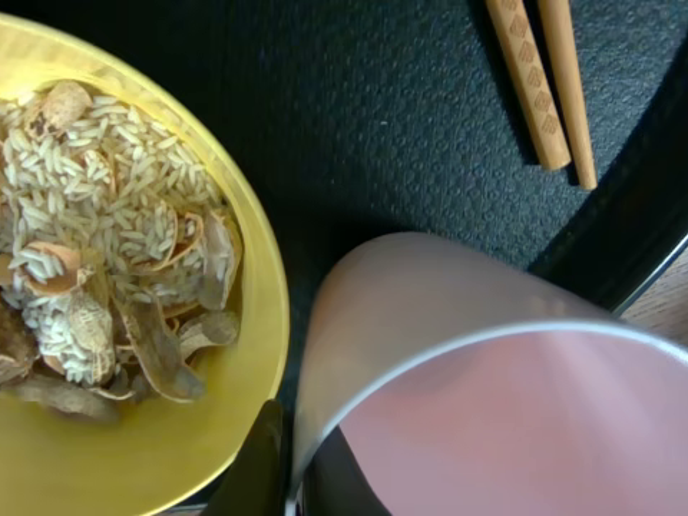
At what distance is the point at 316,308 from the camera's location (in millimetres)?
135

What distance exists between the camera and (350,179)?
0.140 metres

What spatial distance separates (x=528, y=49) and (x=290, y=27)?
2.56 inches

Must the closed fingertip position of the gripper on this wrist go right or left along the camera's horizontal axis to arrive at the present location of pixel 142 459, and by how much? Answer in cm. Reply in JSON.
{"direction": "left", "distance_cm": 4.5}

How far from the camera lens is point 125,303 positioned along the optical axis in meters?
0.122

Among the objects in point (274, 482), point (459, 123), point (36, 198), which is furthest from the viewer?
point (459, 123)

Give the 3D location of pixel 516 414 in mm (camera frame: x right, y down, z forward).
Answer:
(47, 43, 131)

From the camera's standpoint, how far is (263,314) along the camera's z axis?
0.114 meters

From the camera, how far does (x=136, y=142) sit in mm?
117

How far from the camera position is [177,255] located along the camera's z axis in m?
0.122

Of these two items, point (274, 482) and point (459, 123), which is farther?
point (459, 123)

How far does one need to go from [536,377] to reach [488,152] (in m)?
0.066

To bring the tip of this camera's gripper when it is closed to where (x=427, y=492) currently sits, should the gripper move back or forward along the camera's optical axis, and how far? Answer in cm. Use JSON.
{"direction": "forward", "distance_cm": 2.9}

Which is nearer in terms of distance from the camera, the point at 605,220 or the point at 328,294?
the point at 328,294

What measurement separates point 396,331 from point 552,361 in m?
0.065

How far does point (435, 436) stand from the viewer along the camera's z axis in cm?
13.4

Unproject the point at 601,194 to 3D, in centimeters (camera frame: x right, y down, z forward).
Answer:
(8.0, -2.0, 15.4)

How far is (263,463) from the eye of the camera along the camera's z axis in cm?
6.6

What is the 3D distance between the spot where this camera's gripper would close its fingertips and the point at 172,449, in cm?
4.9

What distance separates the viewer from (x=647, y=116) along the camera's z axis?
14.8 cm

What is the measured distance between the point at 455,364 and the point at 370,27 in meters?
0.099

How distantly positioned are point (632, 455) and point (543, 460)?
0.020 m

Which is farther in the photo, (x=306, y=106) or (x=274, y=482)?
(x=306, y=106)

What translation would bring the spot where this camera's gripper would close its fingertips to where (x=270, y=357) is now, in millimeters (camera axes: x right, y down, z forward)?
(-8, -10, 14)

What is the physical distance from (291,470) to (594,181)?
4.99 inches

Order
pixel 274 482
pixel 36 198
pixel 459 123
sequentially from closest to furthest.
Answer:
pixel 274 482 → pixel 36 198 → pixel 459 123

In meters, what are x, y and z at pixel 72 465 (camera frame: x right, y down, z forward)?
(-0.074, 0.057, 0.120)
